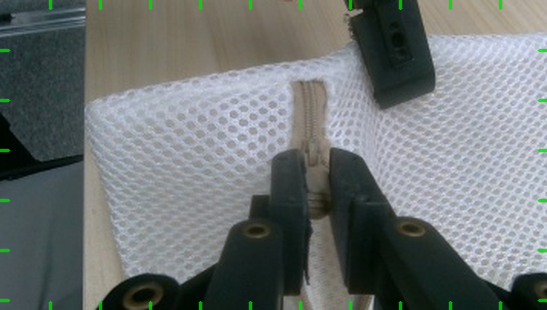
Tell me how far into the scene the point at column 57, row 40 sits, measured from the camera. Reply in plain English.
About 0.937 meters from the camera.

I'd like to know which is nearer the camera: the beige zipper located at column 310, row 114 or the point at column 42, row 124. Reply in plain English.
The beige zipper located at column 310, row 114.

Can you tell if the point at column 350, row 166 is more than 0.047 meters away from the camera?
yep

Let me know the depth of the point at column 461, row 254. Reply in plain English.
0.130 meters, roughly.

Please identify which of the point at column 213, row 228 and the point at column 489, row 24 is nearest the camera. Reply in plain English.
It's the point at column 213, row 228.

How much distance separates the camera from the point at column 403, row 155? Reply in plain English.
Close to 0.134 meters.

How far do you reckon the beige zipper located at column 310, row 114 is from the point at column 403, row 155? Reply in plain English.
Best guess: 0.052 meters.

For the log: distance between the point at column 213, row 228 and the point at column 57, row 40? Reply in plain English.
My estimate is 1.062 meters.

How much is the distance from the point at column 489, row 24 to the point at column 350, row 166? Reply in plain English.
Close to 0.196 meters.

